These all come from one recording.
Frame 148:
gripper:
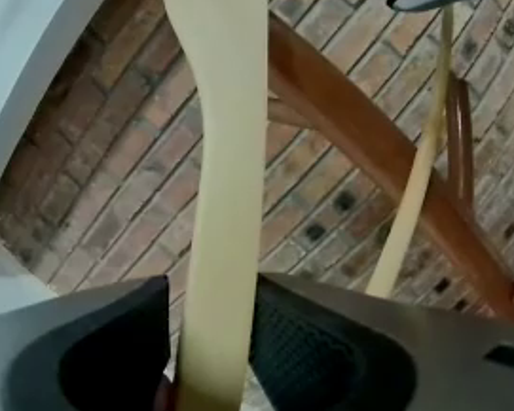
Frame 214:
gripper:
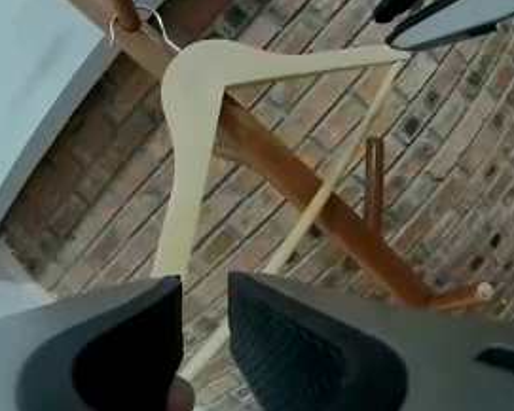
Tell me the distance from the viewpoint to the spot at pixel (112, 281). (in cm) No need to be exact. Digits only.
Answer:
61
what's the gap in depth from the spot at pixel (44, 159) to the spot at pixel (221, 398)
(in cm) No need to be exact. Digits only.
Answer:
22
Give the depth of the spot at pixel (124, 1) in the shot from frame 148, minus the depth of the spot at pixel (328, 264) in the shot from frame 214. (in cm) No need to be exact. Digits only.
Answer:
-28
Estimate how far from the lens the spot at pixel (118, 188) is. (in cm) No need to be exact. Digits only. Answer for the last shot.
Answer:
55
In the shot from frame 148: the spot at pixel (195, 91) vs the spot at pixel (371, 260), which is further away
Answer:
spot at pixel (371, 260)
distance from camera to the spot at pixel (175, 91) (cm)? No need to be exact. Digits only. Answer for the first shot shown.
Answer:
42
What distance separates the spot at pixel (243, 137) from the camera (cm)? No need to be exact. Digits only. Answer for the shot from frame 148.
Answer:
10
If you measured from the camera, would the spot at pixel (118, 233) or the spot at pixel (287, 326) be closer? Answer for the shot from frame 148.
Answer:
spot at pixel (287, 326)
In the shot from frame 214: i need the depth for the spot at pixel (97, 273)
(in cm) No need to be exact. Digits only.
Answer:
61
